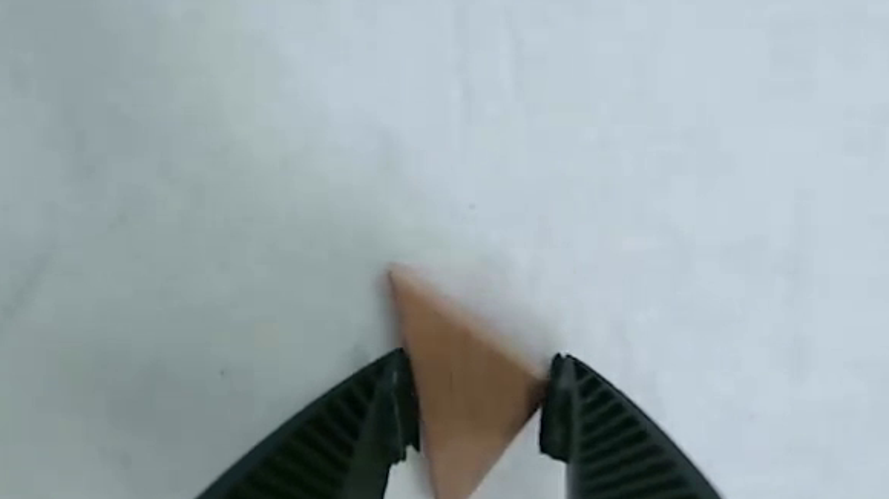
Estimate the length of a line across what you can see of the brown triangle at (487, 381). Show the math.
Actual size ~ 2.1 cm
Edge pixels: (418, 396), (535, 372)
Size in the image = sqrt((535 - 418)**2 + (396 - 372)**2) = 119 px
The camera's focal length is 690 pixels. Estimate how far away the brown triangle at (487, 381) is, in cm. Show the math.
Depth = focal length * actual size / size in the image = 690 * 2.1 / 119 = 12.2 cm
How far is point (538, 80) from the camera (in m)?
0.114
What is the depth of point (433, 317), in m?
0.121
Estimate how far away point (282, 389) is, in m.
0.127
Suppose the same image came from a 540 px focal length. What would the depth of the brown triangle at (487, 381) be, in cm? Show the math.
Depth = focal length * actual size / size in the image = 540 * 2.1 / 119 = 9.5 cm
